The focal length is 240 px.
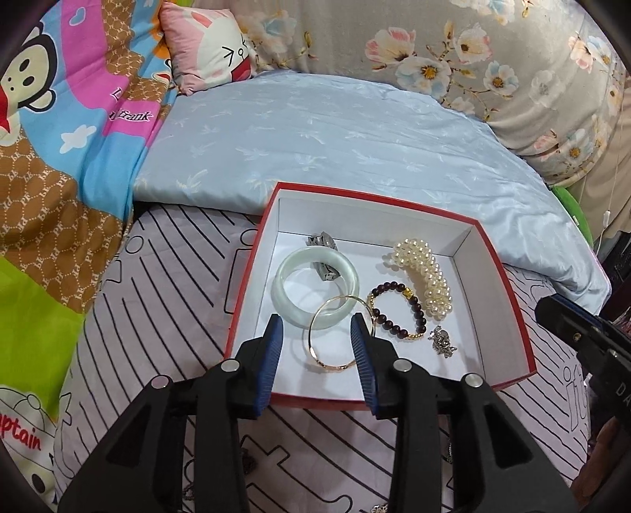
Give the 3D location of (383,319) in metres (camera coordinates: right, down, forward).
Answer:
(0.060, 0.056, 0.206)

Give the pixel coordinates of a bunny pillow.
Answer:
(208, 43)

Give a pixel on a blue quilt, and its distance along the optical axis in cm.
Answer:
(335,138), 37.4 cm

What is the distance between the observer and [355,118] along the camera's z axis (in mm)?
474

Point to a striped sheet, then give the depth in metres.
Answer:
(165, 252), 0.224 metres

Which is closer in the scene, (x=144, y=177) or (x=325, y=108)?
(x=144, y=177)

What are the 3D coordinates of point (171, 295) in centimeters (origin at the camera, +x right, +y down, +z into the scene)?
(-13.3, 3.6, 19.4)

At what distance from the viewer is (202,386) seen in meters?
0.063

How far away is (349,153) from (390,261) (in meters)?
0.185

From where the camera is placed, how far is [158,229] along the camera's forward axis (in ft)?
0.792

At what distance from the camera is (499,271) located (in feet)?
0.626

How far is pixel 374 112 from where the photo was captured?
55.0cm

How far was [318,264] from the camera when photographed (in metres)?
0.240

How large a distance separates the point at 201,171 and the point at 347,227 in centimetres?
19.0

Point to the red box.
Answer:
[512,299]

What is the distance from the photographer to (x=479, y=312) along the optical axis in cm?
21.3

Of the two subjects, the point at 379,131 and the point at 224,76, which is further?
the point at 224,76

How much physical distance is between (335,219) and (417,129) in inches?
18.40

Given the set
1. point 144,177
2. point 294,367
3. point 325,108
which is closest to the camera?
point 294,367

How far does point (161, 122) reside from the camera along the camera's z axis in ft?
1.146

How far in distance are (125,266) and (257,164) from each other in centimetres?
20.0

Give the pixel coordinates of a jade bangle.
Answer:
(287,272)
